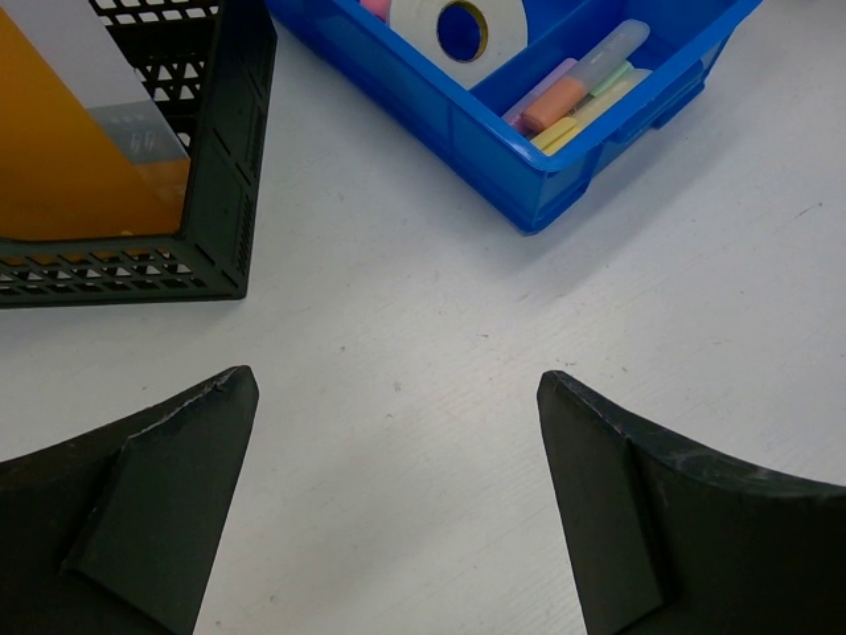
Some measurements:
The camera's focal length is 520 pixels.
Prompt: After img = np.fliplr(img), which side of the tape roll at (x=468, y=36) is the orange-capped highlighter at (x=600, y=62) on, right or left?
Response: Left

Prompt: If the image were spun half a turn in its own plane, would the tape roll at (x=468, y=36) lie to the right or left of the orange-capped highlighter at (x=600, y=62)?
Response: Right

